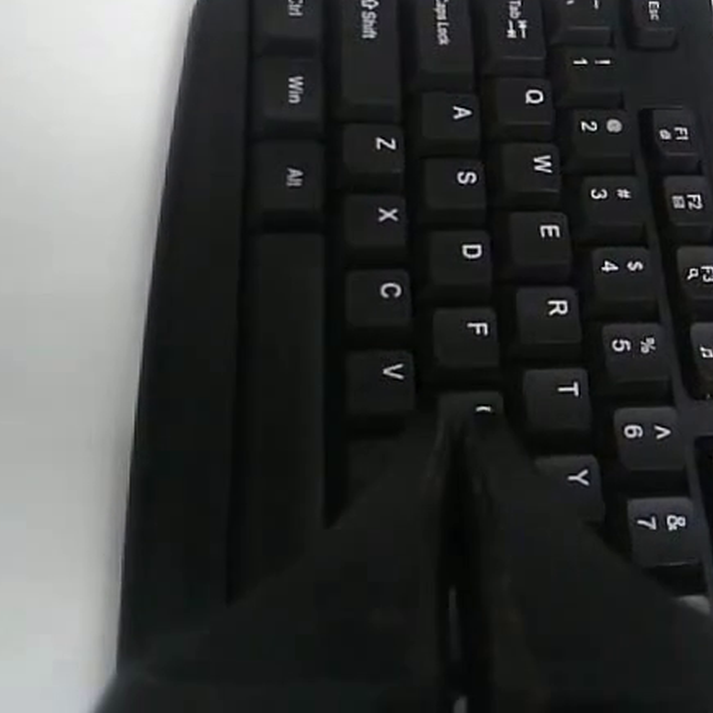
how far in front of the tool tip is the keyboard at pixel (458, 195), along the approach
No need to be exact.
8cm along the approach axis.
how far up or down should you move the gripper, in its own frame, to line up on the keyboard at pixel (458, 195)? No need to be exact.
Go 3cm up.
